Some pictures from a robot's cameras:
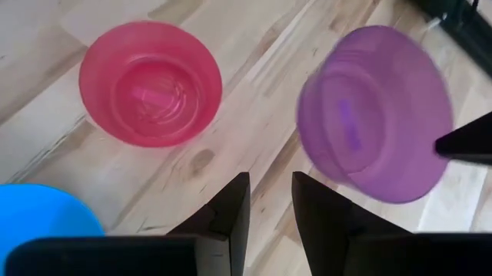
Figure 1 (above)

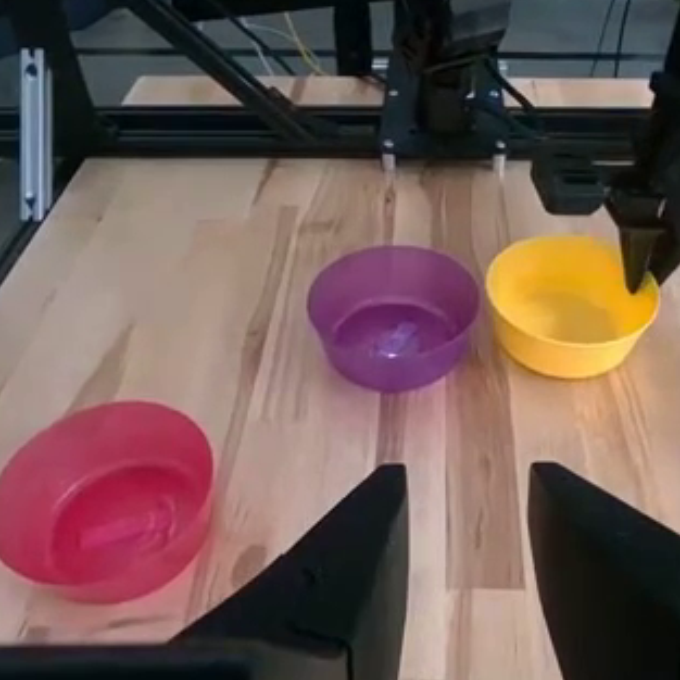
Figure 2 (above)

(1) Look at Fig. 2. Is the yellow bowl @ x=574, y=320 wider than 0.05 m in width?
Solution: Yep
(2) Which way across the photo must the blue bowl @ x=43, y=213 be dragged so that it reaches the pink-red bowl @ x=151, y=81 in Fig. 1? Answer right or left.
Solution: Right
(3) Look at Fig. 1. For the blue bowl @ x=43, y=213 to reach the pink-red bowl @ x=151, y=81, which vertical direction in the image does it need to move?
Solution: Up
